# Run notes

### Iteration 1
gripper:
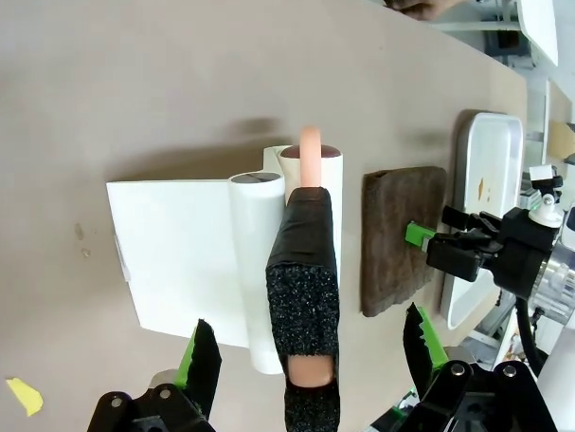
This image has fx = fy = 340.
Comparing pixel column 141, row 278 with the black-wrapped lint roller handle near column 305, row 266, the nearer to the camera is the black-wrapped lint roller handle near column 305, row 266.

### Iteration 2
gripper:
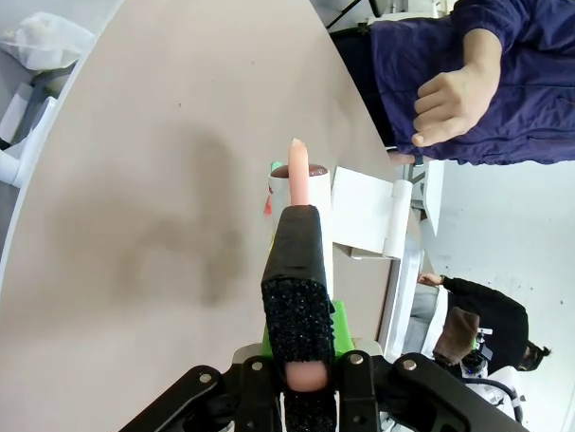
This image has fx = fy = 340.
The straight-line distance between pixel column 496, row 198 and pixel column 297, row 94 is 421.7 centimetres.
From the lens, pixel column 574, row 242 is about 318.6 centimetres away.
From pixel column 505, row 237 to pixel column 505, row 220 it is 23.6 centimetres.
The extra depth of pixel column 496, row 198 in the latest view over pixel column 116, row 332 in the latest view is 351.2 centimetres.

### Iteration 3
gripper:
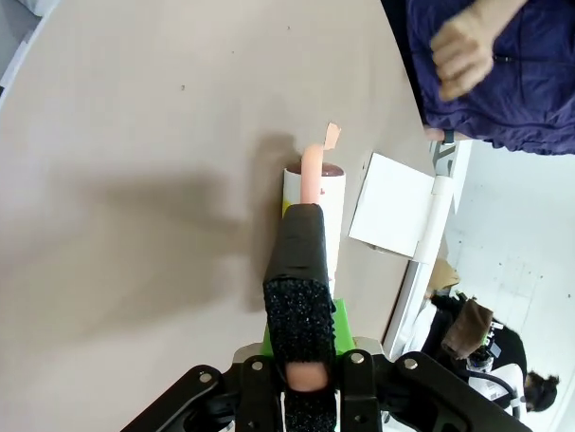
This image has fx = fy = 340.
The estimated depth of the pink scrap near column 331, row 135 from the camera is 29.4 centimetres.
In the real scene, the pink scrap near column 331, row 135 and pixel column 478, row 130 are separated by 49.3 centimetres, point to point.
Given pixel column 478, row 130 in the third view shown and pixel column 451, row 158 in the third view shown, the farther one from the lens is pixel column 451, row 158 in the third view shown.
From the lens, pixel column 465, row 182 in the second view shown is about 374.2 centimetres away.
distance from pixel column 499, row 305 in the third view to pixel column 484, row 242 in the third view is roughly 80.2 centimetres
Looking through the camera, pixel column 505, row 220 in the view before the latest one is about 375.3 centimetres away.
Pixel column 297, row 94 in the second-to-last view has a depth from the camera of 35.3 centimetres.
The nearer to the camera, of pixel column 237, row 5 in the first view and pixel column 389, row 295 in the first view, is pixel column 237, row 5 in the first view.
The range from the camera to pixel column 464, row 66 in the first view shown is 42.0 centimetres.
